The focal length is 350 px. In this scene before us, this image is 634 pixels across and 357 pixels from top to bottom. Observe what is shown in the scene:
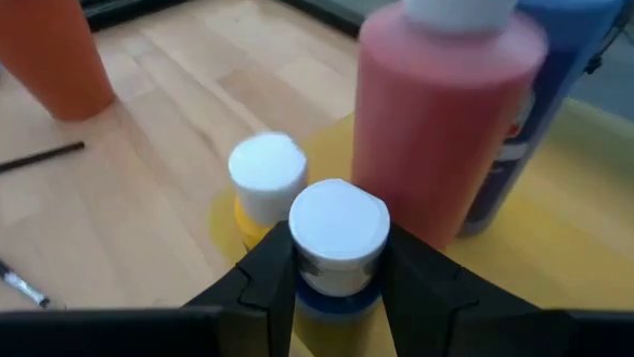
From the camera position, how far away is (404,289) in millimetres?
81

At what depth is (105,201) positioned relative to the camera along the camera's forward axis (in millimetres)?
238

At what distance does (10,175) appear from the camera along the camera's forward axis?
25.7 centimetres

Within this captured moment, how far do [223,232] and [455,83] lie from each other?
0.566 ft

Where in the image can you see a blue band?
(337, 303)

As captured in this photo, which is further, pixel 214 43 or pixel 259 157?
pixel 214 43

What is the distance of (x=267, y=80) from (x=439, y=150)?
0.256 metres

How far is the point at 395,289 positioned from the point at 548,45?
0.311ft

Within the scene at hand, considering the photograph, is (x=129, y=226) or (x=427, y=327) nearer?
(x=427, y=327)

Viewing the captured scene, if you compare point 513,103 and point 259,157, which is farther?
point 259,157

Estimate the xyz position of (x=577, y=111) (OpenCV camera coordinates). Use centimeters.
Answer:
(20.1, -5.2, 27.5)

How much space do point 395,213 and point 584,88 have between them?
78.92 inches

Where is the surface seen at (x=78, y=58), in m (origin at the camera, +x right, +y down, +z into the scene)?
(-0.187, -0.095, 0.268)

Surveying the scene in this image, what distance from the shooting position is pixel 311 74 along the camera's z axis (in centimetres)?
33.1

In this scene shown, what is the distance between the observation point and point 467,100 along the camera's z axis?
8.5 cm

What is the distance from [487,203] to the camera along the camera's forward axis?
184 millimetres

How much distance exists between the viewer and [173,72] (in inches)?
13.49

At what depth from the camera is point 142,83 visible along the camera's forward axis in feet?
1.088

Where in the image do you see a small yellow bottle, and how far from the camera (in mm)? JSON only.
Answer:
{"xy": [266, 178], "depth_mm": 112}
